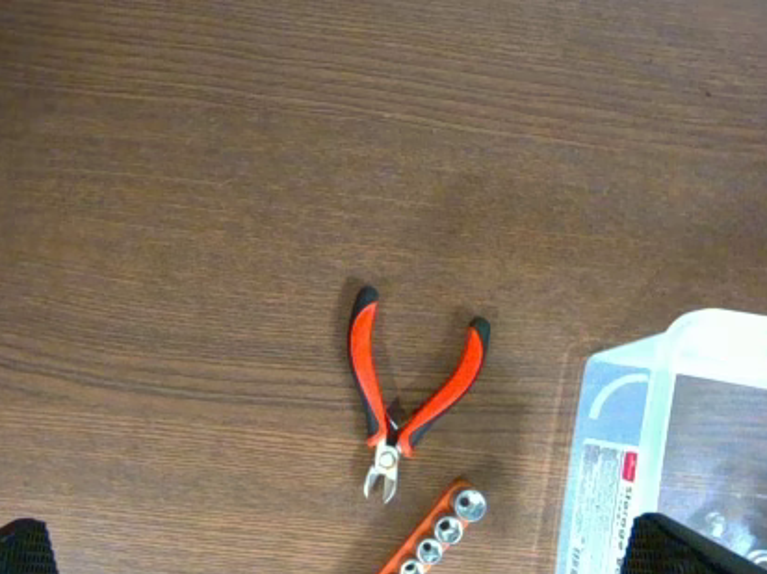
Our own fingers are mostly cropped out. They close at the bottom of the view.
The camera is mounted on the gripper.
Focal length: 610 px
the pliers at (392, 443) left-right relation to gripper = right
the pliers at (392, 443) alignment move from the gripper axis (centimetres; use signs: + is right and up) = [2.6, -11.7]
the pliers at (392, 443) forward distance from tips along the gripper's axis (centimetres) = 18.8
